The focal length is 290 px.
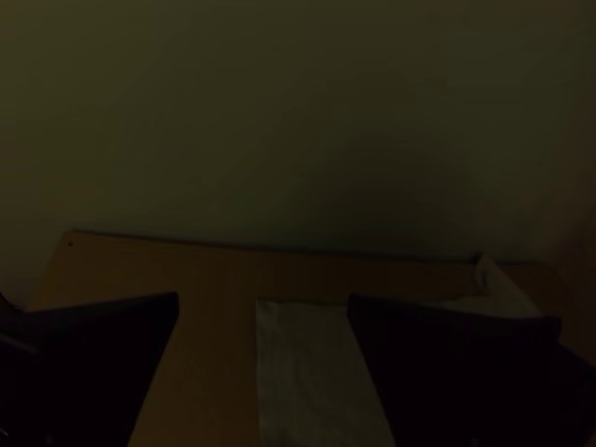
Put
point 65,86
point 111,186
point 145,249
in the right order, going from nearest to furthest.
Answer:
point 65,86 < point 111,186 < point 145,249

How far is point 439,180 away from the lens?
0.399 metres

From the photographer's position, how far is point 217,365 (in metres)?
0.279

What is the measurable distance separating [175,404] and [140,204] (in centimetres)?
26.1

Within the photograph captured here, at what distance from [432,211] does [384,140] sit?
0.173 m

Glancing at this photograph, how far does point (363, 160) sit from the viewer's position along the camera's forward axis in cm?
35.9

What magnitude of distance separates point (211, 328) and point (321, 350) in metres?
0.135

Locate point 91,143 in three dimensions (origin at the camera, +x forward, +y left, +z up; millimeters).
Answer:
(272, 246, 99)

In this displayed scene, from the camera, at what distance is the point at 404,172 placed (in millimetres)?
381

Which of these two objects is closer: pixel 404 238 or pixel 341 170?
pixel 341 170

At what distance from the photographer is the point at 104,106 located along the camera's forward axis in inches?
9.75

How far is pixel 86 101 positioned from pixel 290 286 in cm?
35.2

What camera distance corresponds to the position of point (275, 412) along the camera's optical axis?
252 millimetres

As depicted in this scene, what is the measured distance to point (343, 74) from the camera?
0.911 feet

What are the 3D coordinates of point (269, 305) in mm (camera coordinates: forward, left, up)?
(357, 35, -104)

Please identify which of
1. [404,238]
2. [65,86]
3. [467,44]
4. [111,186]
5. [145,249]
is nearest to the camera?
[65,86]

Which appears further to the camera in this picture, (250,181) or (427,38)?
(250,181)

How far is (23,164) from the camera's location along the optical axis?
257mm

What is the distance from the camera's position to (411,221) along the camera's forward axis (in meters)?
0.450

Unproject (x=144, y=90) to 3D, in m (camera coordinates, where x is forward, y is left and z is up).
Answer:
(0.249, 0.158, 0.143)

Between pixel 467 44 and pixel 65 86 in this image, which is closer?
pixel 65 86

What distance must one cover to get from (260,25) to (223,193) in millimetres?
213

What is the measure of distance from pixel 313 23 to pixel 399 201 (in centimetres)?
27.7
